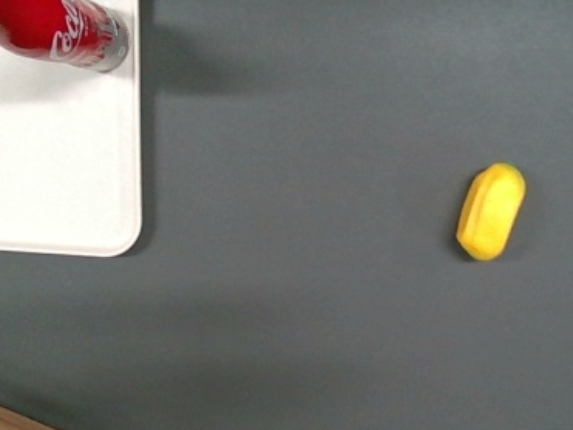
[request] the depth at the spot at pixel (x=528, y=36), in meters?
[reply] The camera is 0.488 meters from the spot at pixel (x=528, y=36).
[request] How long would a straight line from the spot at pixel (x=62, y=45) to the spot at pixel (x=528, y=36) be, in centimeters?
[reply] Estimated: 35.9 centimeters.
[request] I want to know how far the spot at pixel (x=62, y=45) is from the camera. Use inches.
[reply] Estimated at 17.2 inches.
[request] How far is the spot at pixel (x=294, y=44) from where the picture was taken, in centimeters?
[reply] It's about 51.3 centimeters away.
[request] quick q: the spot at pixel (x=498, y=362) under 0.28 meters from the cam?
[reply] No.
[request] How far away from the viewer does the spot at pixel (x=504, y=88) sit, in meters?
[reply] About 0.496 meters from the camera.
